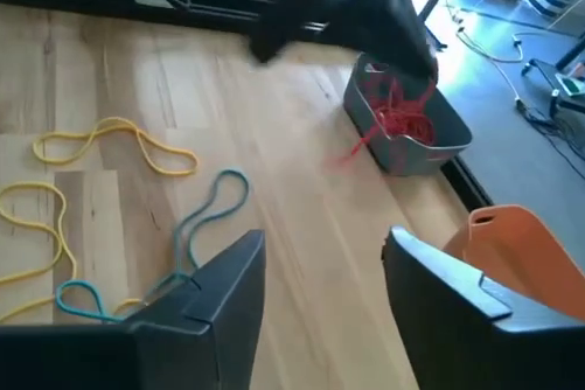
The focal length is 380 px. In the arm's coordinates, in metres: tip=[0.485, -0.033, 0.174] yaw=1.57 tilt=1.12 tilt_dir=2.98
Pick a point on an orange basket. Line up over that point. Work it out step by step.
Orange basket: at (505, 243)
Spot straight below the gripper: (218, 389)
Gap right in the image ≈ 0.274 m
Gap up in the image ≈ 0.151 m
Image right, in the arm's axes = (cos(yaw), sin(yaw)) = (cos(1.57), sin(1.57)) = (0.001, 1.000)
Image up, in the arm's axes = (-sin(yaw), cos(yaw)) = (-1.000, 0.001)
Move = gap right * image right + gap up * image up = 0.274 * (0.001, 1.000) + 0.151 * (-1.000, 0.001) = (-0.151, 0.274) m
Target = tip + move = (0.485, -0.033) + (-0.151, 0.274) = (0.334, 0.241) m
Distance to move = sqrt((-0.151)^2 + 0.274^2) = 0.313 m
Lined up already (within 0.02 m)? 0.313 >= 0.02, so no
